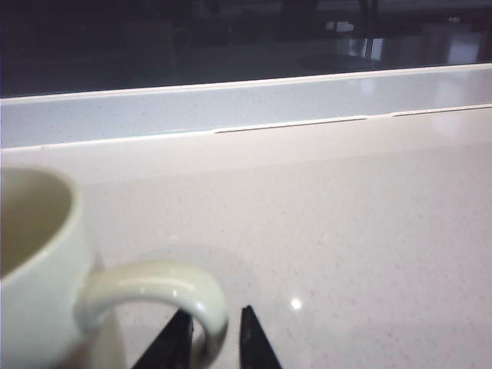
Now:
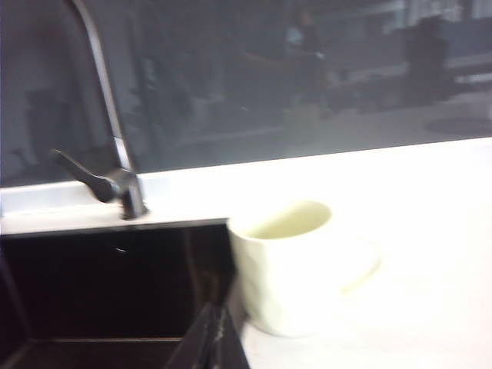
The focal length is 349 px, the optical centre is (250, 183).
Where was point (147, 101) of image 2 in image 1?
out of view
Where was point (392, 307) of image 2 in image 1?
out of view
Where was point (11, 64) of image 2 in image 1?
out of view
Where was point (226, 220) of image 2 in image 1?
out of view
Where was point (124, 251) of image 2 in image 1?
out of view
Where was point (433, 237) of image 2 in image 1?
[313, 215]
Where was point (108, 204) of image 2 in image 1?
out of view
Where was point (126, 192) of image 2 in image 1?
out of view
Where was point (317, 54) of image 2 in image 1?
out of view
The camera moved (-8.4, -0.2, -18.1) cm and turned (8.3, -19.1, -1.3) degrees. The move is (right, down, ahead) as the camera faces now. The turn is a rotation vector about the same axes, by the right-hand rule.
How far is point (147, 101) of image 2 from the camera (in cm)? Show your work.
Same point in image 1: out of view, so can't triangulate
Depth ~ 63.2 cm
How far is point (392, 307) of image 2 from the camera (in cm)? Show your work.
Same point in image 1: out of view, so can't triangulate
Depth ~ 29.8 cm
